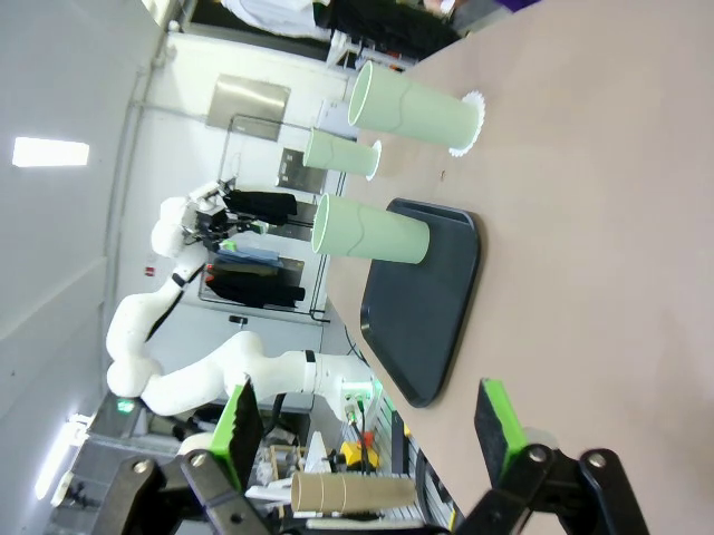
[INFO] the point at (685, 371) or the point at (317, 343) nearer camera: the point at (685, 371)
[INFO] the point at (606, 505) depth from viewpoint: 72 millimetres
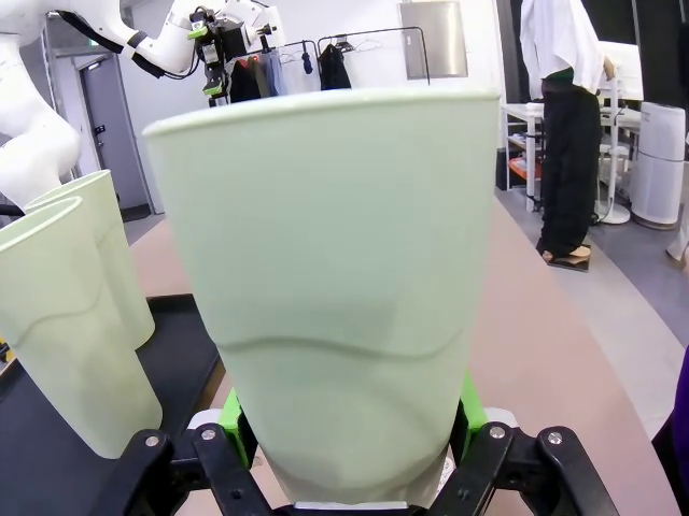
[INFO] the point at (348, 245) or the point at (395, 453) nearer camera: the point at (348, 245)
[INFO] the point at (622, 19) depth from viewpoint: 2708 millimetres
